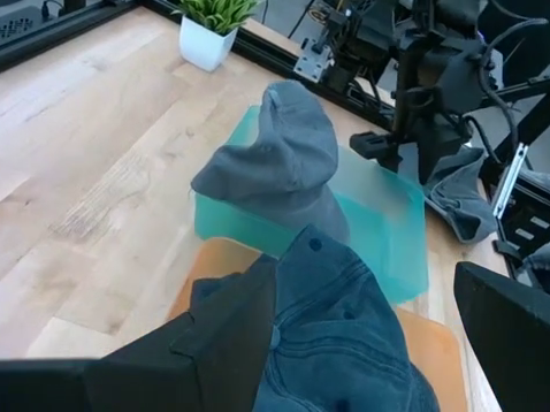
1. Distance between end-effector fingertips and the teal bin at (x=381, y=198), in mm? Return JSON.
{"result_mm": 421}
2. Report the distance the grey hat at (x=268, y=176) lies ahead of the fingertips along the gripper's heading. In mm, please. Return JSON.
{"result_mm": 200}
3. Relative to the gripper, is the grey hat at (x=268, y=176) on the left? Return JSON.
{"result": true}
